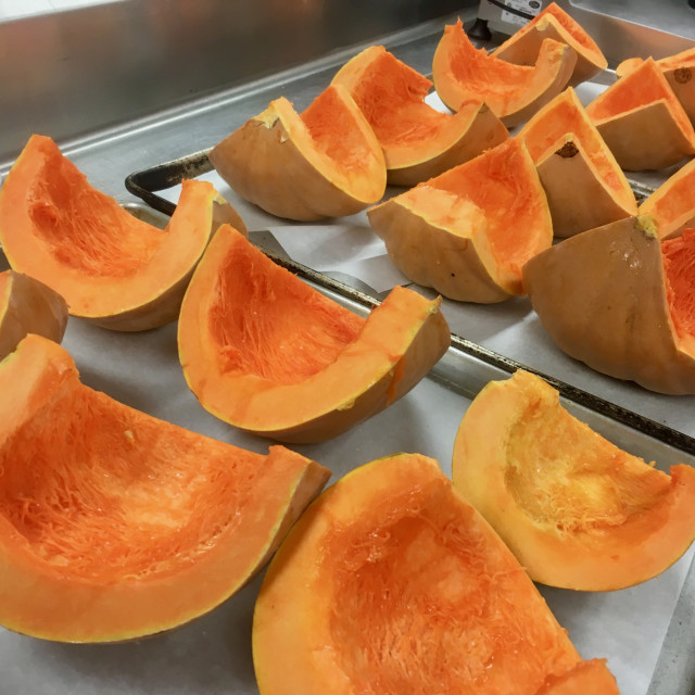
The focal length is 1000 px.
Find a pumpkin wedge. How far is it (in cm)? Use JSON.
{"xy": [400, 597], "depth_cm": 44.5}
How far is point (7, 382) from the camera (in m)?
0.44
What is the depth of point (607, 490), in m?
0.49
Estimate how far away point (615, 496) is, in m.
0.48
